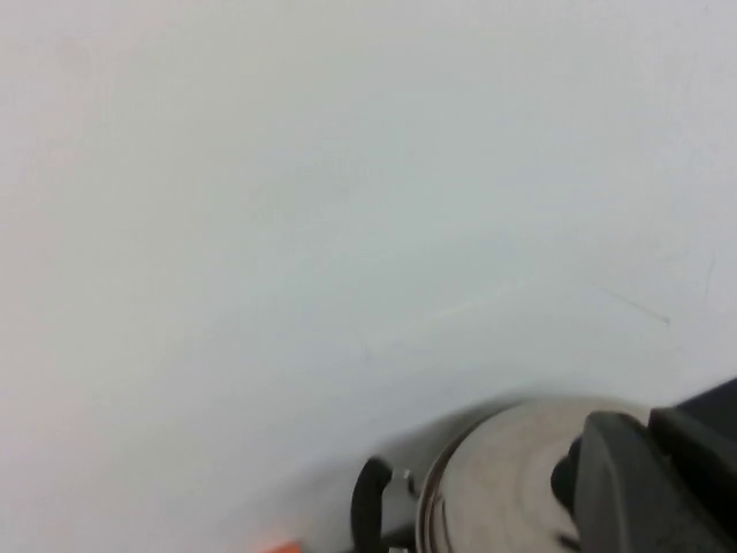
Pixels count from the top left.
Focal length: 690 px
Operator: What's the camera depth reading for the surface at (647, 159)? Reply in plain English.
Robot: From where the picture was taken, the surface at (647, 159) is about 0.499 metres away.
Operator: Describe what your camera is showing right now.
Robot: A mostly blank pale surface, with a round metallic object, a curved black piece, a bit of orange and dark gripper parts along the bottom edge.
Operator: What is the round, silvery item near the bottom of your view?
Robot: Probably a metal pot lid
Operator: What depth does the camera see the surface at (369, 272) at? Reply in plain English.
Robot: From the lens, the surface at (369, 272) is about 0.462 metres away.
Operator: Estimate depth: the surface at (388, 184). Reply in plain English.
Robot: The camera's distance to the surface at (388, 184) comes out to 0.431 metres.
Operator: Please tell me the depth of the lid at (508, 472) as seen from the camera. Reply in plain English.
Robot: Measured from the camera, the lid at (508, 472) is 0.465 metres away.
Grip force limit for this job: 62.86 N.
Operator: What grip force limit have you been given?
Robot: 62.86 N
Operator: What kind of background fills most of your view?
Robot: A plain, pale surface with a few faint marks, probably a wall, fills most of the view.
